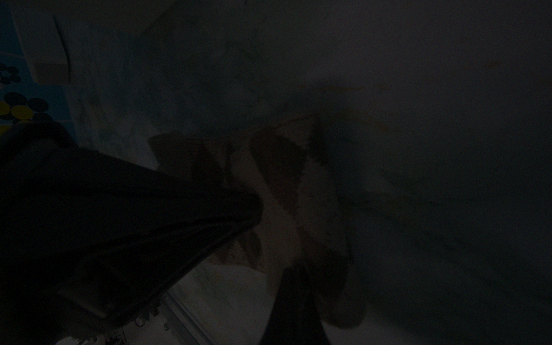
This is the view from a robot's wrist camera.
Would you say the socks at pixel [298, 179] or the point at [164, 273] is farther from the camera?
the point at [164, 273]

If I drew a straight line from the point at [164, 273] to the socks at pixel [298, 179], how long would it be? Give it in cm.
7.9 cm

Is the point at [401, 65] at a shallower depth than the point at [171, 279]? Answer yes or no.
yes

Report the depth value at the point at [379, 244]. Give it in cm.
8.2 cm

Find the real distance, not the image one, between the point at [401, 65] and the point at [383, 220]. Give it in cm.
5.4 cm

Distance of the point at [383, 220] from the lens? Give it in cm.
7.9 cm

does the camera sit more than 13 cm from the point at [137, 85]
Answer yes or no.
yes

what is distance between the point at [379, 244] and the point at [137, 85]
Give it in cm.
24.2 cm

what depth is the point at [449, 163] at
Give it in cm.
6.3 cm

